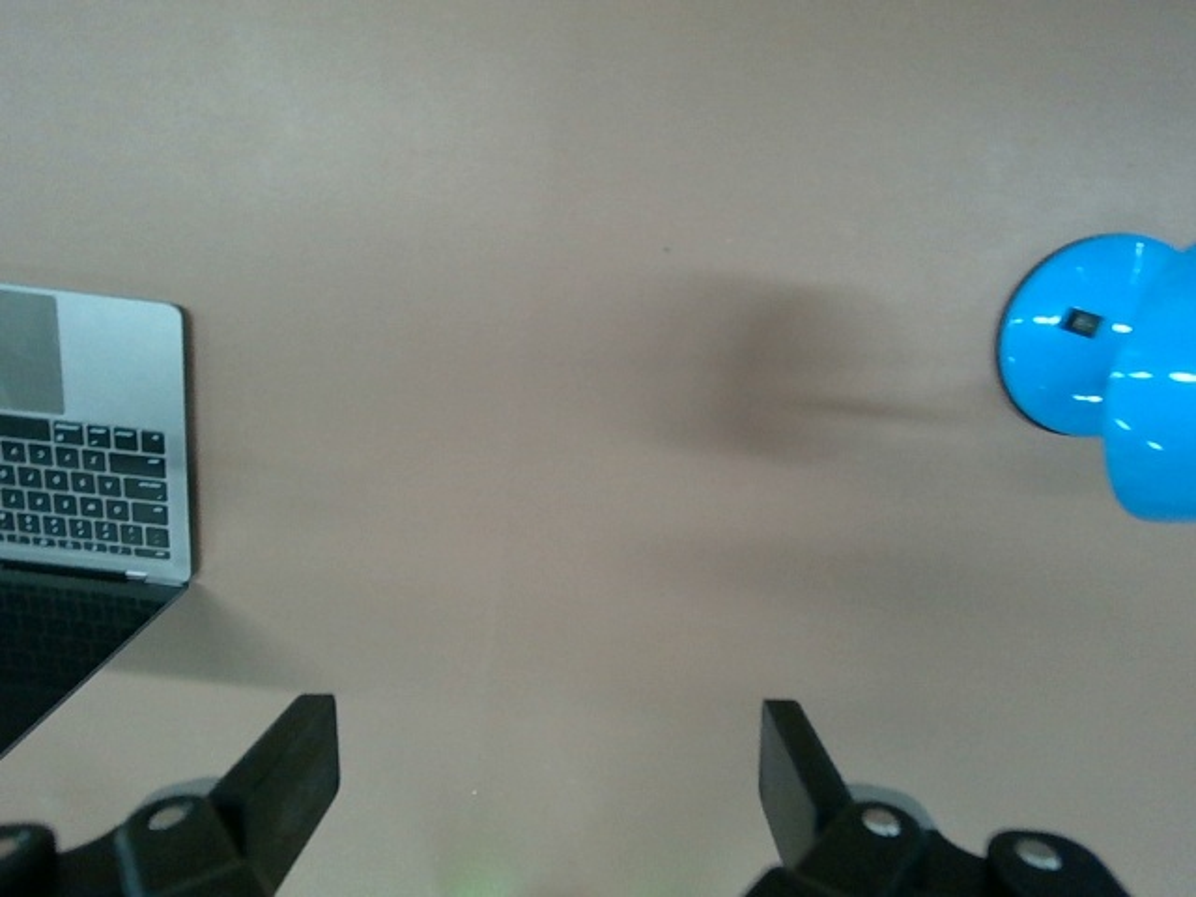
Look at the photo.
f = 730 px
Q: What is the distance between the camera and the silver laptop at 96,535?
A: 53.7 centimetres.
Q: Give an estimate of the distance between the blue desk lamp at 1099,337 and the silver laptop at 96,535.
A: 73.0 centimetres.
